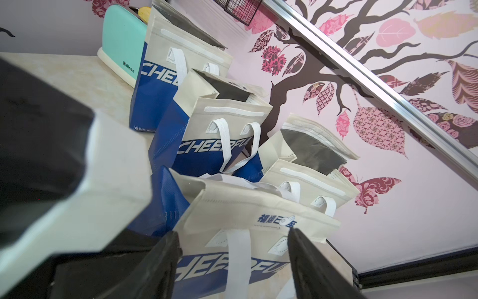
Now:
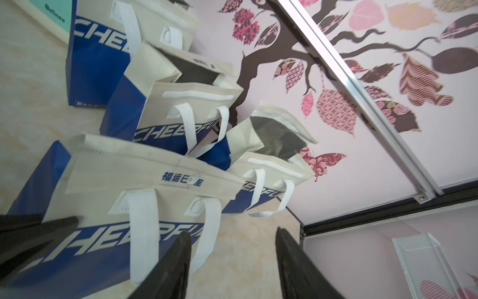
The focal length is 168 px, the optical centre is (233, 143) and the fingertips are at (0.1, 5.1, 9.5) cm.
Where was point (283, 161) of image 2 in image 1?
[320, 174]
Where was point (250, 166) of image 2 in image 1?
[283, 177]
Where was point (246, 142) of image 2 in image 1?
[277, 154]
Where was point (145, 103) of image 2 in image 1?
[188, 121]
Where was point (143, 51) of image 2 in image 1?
[188, 77]
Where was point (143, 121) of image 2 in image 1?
[186, 135]
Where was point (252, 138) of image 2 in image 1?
[284, 150]
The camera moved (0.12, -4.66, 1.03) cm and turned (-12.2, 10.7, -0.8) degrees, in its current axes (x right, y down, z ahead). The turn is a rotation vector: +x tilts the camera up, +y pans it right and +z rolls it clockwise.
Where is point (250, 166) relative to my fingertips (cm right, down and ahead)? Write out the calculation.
Match in image 1: (283, 177)
Lens distortion: small
Corrected for the turn = (283, 177) rotated by (12.2, -10.7, 0.8) degrees = (249, 141)
Parallax in y = 141 - 166 = -25 px
Pixels from centre = 141 - 143 = -2 px
Depth = (focal length * move down - pixels from centre * move ahead) / parallax = (168 * (-4.66) - (-2) * 1.03) / (-25) = (-782.88 - (-2.06)) / (-25) = -780.82 / (-25) = 31.2 cm
Right of the camera ≈ 3.2 cm
Down from the camera ≈ 3.9 cm
Offset = (right, down, depth) - fingertips = (3.2, 3.9, 31.2) - (0.1, 5.1, 9.5) = (3.1, -1.2, 21.7) cm
If I closed now, would that point be between the fingertips? no
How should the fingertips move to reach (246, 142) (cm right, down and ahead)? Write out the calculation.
Match in image 1: (277, 154)
Lens distortion: small
Corrected for the turn = (277, 154) rotated by (12.2, -10.7, 0.8) degrees = (245, 119)
Parallax in y = 119 - 142 = -23 px
Pixels from centre = 119 - 143 = -24 px
Depth = (focal length * move down - pixels from centre * move ahead) / parallax = (168 * (-4.66) - (-24) * 1.03) / (-23) = (-782.88 - (-24.72)) / (-23) = -758.16 / (-23) = 33.0 cm
Right of the camera = (x - centre x) * depth / focal length = (246 - 233) * 33.0 / 168 = 2.6 cm
Down from the camera = (y - centre y) * depth / focal length = (142 - 143) * 33.0 / 168 = -0.2 cm
Offset = (right, down, depth) - fingertips = (2.6, -0.2, 33.0) - (0.1, 5.1, 9.5) = (2.5, -5.3, 23.5) cm
If I closed now, would that point be between the fingertips? no
